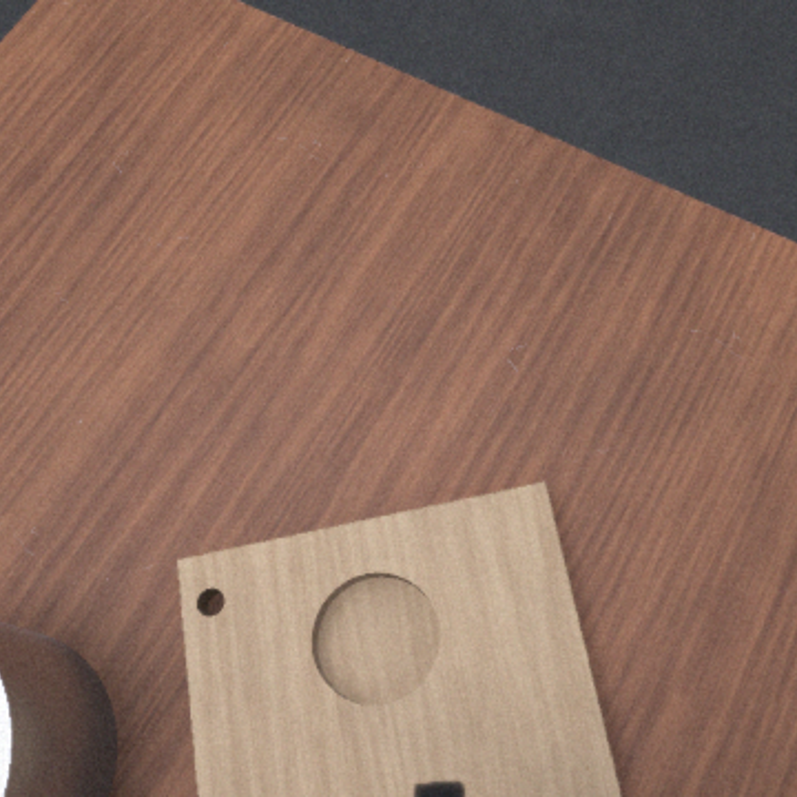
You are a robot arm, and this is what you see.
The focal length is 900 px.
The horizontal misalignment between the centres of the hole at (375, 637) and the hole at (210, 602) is 5.6 cm.
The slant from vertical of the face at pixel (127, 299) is 90°.
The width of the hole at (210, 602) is 0.9 cm.
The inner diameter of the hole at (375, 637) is 4.1 cm.
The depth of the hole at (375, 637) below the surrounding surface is 0.9 cm.
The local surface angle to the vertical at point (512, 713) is 90°.
